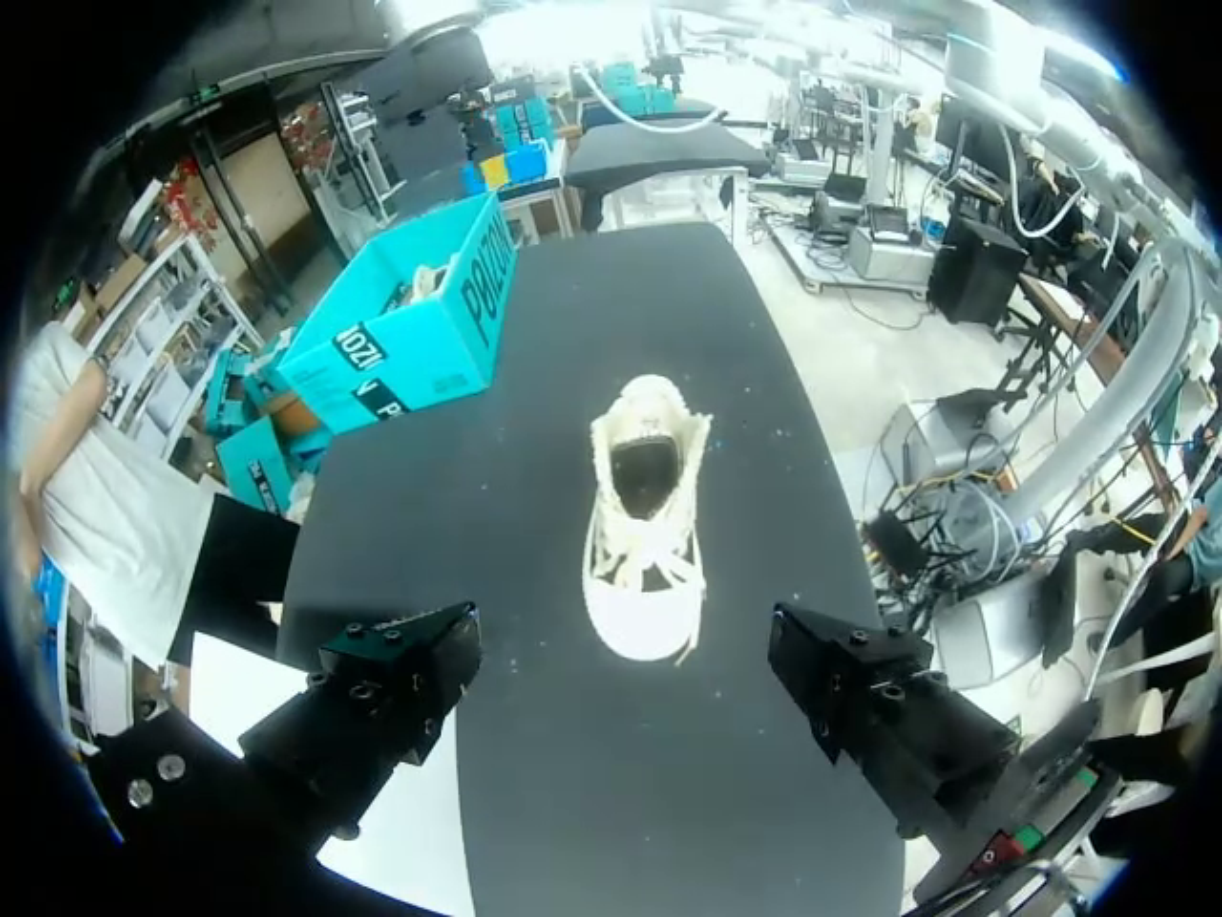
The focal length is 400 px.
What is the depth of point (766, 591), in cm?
32.4
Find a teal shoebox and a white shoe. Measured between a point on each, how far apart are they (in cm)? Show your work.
Teal shoebox: at (371, 358), depth ~ 40.8 cm
White shoe: at (642, 574), depth ~ 28.5 cm
Offset across the image ~ 39.2 cm
Depth offset = 40.8 - 28.5 = 12.3 cm
Straight-line distance = sqrt(offset across the image**2 + depth offset**2) = sqrt(39.2**2 + 12.3**2) = 41.1 cm
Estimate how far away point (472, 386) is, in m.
0.487
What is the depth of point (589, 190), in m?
1.098
